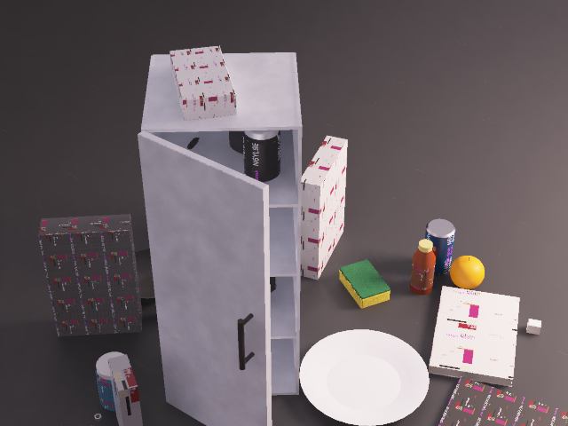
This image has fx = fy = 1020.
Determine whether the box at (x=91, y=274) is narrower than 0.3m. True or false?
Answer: True.
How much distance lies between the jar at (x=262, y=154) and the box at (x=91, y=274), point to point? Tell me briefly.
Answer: approx 0.53m
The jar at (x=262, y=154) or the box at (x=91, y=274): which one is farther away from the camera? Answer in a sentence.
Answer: The box is more distant.
